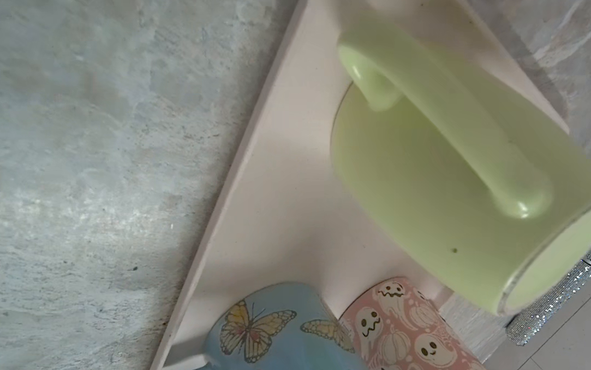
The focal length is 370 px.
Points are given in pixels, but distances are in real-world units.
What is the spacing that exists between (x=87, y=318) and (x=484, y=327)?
0.535 m

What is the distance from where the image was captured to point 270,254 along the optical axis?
21.2 cm

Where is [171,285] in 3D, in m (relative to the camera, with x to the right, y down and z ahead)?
(-0.062, 0.049, 0.192)

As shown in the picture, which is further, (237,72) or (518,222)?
(237,72)

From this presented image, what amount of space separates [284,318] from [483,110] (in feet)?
0.487

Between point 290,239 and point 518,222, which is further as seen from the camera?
point 290,239

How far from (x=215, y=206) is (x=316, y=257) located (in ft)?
0.268

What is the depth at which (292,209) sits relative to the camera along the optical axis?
201 millimetres

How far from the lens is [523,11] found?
206mm

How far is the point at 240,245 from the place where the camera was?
198 millimetres

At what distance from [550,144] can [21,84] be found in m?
0.171

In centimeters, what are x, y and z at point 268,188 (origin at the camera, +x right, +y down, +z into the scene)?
(-1.2, 0.3, 18.7)

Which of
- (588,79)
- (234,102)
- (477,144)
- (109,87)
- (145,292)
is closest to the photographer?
(477,144)

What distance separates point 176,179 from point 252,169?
3.3 centimetres

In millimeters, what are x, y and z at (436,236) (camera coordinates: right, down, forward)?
(54, 19, 134)

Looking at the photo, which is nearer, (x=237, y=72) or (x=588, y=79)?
(x=237, y=72)

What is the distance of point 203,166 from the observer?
16.7cm

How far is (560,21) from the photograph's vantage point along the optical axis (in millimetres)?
225

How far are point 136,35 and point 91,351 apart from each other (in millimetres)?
146

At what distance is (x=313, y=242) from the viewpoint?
224 millimetres

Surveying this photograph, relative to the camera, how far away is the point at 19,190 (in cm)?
14.1

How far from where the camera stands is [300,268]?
23.2 centimetres

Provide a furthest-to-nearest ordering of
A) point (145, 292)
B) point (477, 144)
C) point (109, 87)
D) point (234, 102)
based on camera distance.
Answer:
point (145, 292) → point (234, 102) → point (109, 87) → point (477, 144)
